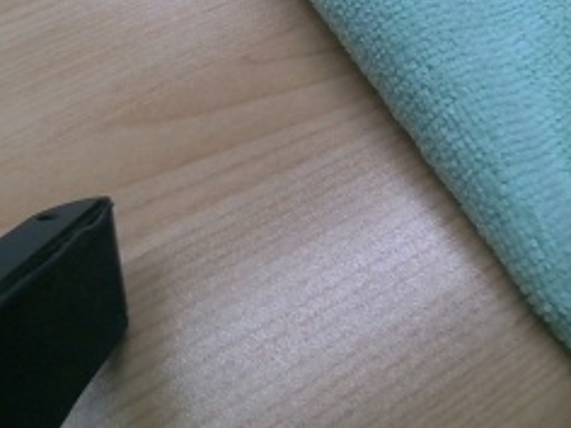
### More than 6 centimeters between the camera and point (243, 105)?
yep

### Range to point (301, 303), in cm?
10 centimeters

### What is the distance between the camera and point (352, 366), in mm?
93 millimeters

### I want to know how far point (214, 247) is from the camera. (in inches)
4 inches

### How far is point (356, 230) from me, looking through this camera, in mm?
104 millimeters

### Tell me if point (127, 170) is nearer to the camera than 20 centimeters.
yep

